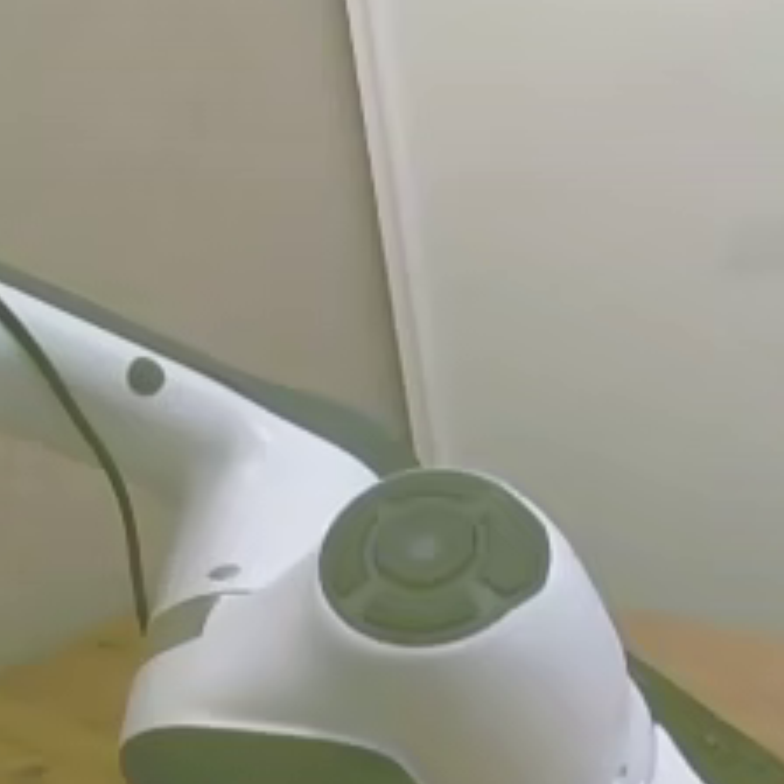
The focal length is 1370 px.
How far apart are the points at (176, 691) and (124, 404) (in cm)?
10.7
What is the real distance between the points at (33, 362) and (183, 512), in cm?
8.8
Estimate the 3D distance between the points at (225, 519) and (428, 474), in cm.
9.8
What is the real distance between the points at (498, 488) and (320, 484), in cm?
9.8
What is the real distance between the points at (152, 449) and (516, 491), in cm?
15.6
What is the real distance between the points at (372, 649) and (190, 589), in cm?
10.2
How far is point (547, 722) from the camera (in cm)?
43.7
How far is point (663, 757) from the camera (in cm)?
50.7
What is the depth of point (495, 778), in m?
0.449
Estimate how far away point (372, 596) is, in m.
0.414
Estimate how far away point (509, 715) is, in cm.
42.8
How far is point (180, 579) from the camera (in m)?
0.494
